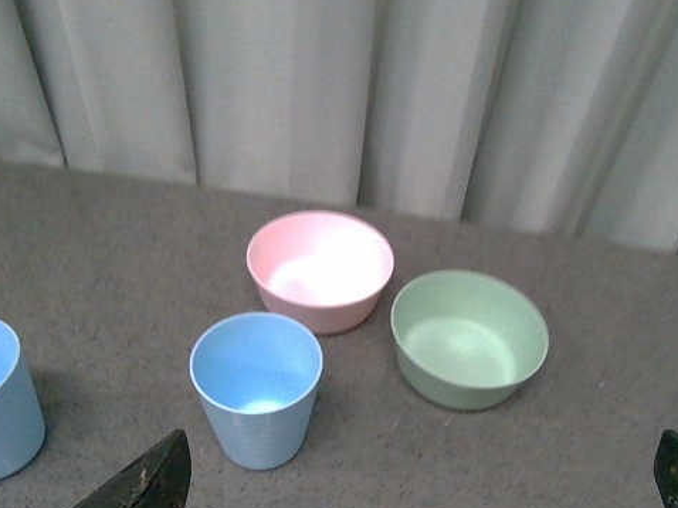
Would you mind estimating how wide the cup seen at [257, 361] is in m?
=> The true width of the cup seen at [257, 361] is 0.072 m.
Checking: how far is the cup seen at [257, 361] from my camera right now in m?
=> Judging by eye, the cup seen at [257, 361] is 0.376 m from the camera.
